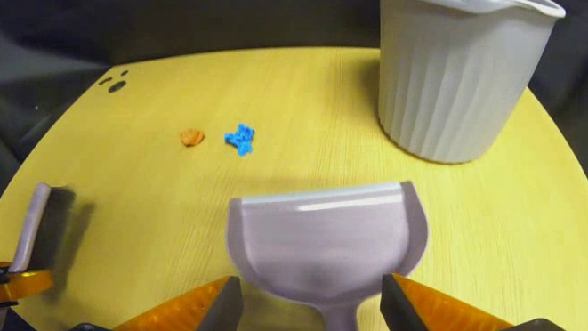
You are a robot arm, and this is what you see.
### Measured from the camera, is the white ribbed garbage bin at (455, 68) farther than the yellow wooden table at (139, 205)? Reply YES or NO.
NO

### Check whether the distance from the camera to the lilac dustpan at (326, 246) exceeds 10 centimeters. Reply YES or NO.
YES

### what depth is the surface at (408, 192) at
(Unit: centimeters) Roughly is fine. Digits only.
30

